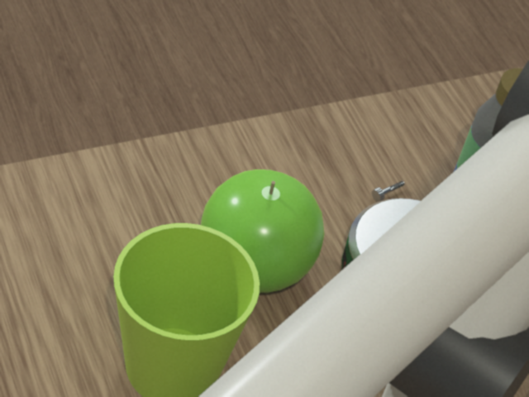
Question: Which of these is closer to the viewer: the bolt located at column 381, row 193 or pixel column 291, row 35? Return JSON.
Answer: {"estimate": "bolt located at column 381, row 193"}

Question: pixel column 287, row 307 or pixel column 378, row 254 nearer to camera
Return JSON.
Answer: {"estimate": "pixel column 378, row 254"}

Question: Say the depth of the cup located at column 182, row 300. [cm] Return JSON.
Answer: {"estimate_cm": 76.4}

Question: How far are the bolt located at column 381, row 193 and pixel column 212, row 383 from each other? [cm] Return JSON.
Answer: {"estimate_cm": 20.8}

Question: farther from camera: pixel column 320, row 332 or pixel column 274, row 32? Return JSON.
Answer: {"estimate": "pixel column 274, row 32"}

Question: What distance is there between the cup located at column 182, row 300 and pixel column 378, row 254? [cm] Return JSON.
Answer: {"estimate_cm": 28.8}

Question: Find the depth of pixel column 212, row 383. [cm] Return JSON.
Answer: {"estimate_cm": 74.2}

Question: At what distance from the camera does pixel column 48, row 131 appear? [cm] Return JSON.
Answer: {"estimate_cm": 207.2}

